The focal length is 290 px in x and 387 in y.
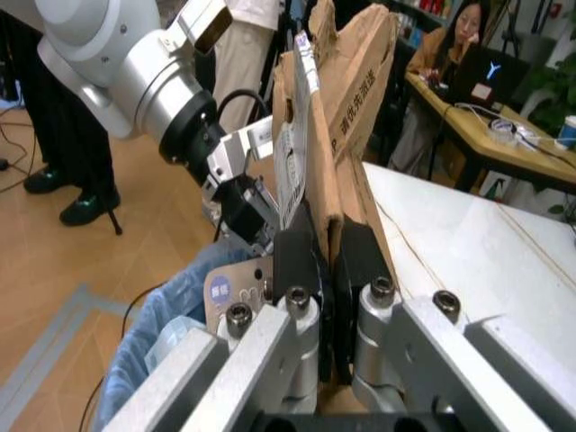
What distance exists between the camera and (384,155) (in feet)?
7.548

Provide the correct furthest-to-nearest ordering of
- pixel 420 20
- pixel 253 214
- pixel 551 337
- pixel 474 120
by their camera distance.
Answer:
pixel 420 20 → pixel 474 120 → pixel 551 337 → pixel 253 214

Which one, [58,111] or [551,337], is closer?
[551,337]

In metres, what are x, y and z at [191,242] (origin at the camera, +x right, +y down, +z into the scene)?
(-0.499, 0.098, 1.559)

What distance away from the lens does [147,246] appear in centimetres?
147.1

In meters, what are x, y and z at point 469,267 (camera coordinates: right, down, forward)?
(0.359, 0.072, 0.563)

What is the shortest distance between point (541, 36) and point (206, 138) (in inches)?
138.14

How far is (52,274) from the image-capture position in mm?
1247

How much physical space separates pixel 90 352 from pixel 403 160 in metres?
2.080

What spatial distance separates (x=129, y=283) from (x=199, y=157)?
1217mm

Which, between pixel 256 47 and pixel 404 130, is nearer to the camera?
pixel 256 47

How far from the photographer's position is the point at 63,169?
1.593 meters

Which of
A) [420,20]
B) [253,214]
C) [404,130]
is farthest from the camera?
[420,20]

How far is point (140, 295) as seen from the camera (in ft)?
4.163

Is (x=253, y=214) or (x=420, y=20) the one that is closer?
(x=253, y=214)

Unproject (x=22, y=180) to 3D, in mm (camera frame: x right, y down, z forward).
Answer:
(-1436, -154, 1583)

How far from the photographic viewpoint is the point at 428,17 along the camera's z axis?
2.630m

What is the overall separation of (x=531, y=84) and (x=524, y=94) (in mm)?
96

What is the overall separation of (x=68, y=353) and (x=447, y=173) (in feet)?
10.650

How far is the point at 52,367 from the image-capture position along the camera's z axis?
3.320ft

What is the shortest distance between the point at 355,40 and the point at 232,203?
0.156 metres

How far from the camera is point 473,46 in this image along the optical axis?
1474mm

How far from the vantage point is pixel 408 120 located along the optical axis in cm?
208.4
